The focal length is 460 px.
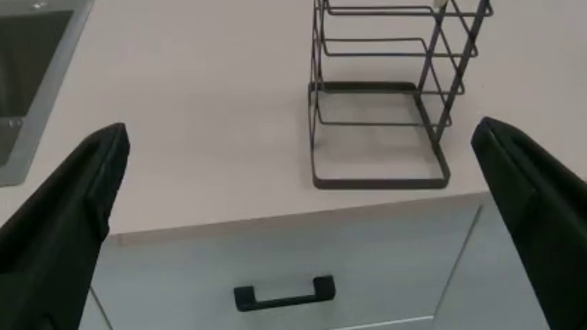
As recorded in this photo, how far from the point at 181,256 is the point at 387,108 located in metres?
0.251

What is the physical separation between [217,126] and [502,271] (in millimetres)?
352

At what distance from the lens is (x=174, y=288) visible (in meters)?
0.429

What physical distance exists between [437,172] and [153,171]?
0.251 meters

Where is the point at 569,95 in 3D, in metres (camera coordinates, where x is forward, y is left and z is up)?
(0.503, -0.296, 0.075)

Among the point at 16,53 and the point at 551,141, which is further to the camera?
the point at 16,53

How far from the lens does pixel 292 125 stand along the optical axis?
45.4 cm

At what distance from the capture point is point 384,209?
38.1 centimetres

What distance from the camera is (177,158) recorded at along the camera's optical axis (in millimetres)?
416

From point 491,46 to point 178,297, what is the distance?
475 millimetres

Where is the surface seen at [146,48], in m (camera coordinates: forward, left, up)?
(0.572, 0.188, 0.149)

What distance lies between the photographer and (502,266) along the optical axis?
1.679 ft

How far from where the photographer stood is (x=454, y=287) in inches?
20.59

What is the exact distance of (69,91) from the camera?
19.53 inches

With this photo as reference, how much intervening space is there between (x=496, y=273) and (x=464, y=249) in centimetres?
7.8

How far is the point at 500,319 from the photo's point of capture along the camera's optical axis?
60.6 centimetres

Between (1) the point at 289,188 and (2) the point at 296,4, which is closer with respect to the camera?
(1) the point at 289,188

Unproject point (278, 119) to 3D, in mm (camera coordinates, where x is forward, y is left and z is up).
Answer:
(462, 16, 46)

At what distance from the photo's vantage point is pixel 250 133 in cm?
44.4

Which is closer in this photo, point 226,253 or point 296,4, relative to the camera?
point 226,253

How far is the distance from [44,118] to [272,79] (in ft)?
0.807
